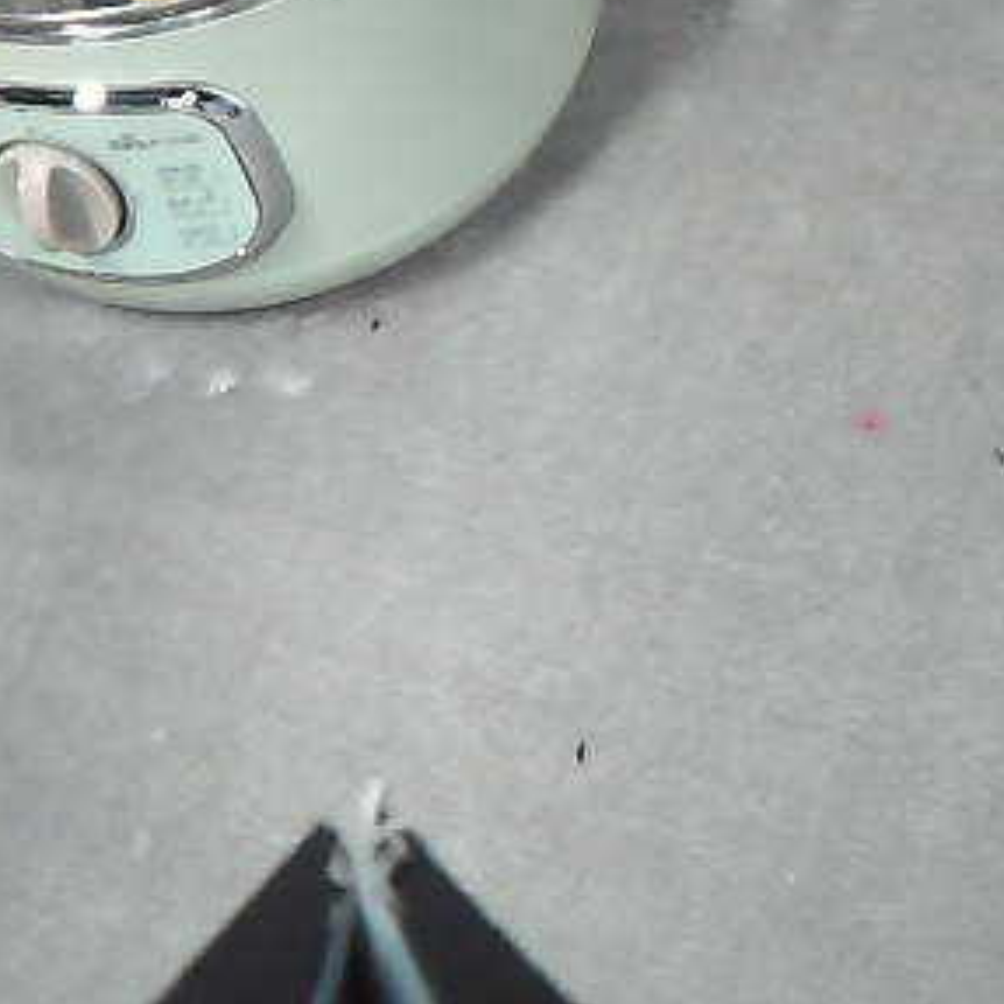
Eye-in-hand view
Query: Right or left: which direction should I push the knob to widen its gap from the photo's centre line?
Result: left
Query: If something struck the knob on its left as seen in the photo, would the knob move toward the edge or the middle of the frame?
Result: the middle
